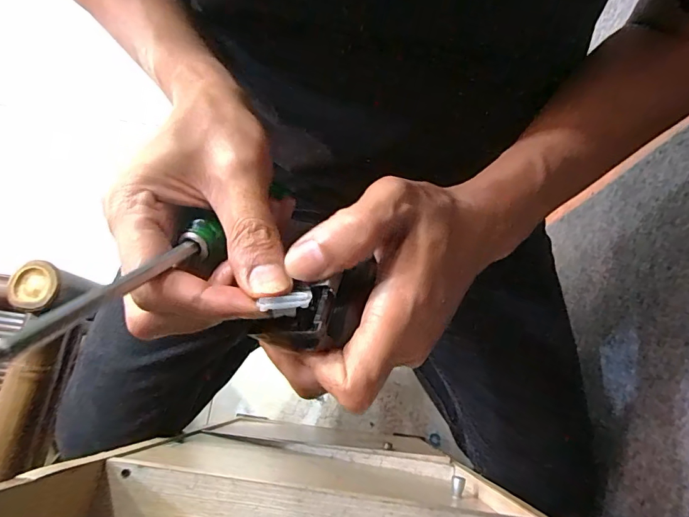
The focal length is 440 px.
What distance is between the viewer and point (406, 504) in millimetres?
369

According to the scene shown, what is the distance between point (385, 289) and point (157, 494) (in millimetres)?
306

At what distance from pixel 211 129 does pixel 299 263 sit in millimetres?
79

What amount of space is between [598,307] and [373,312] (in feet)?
1.688

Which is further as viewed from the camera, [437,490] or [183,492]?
[437,490]

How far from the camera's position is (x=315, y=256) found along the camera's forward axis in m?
0.182

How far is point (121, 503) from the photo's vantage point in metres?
0.360

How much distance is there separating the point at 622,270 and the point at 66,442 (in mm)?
681

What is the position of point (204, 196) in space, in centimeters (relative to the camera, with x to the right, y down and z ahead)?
(-6.4, -2.9, 20.0)

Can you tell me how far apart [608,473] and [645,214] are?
1.016ft

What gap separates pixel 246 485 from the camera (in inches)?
14.58

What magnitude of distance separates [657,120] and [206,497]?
45.1 centimetres

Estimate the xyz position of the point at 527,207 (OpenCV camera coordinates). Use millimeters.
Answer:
(110, -30, 263)

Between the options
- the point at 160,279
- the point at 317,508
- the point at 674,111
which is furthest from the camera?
the point at 317,508

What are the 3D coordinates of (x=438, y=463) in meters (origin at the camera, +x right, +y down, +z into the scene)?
(0.137, 0.300, 0.638)

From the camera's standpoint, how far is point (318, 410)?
98.5 cm

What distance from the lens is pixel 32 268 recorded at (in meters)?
0.575

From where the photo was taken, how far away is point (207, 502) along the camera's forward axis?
1.197 ft

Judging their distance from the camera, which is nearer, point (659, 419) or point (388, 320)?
point (388, 320)

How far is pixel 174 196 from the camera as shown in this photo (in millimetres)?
194

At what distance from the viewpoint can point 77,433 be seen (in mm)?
475

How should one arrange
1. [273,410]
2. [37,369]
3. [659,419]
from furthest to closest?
[273,410], [37,369], [659,419]

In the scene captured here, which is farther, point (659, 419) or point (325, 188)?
point (659, 419)
